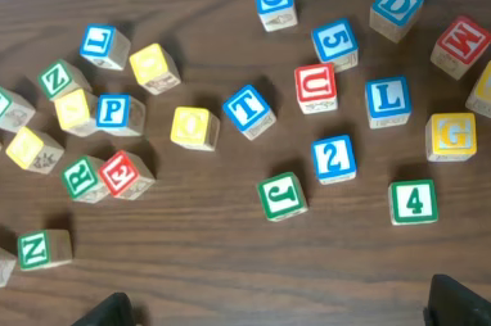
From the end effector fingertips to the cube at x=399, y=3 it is 305 mm.
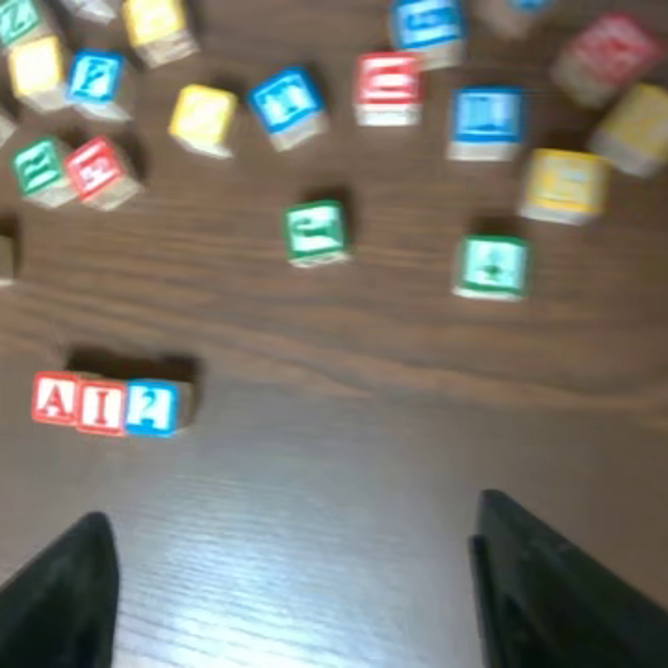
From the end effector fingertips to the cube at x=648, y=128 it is 316 mm.
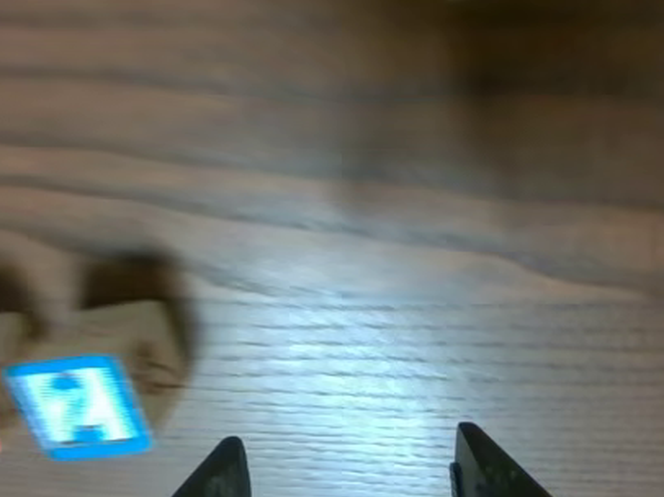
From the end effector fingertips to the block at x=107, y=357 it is 66 mm.
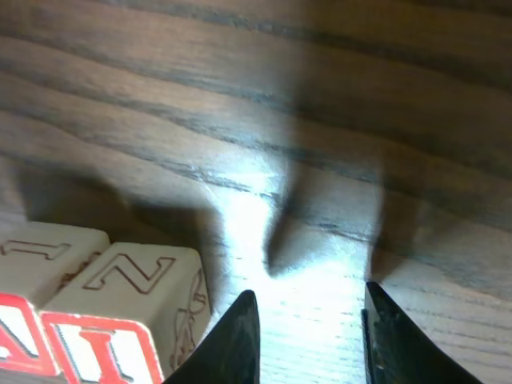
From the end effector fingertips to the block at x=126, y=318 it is 44 mm.
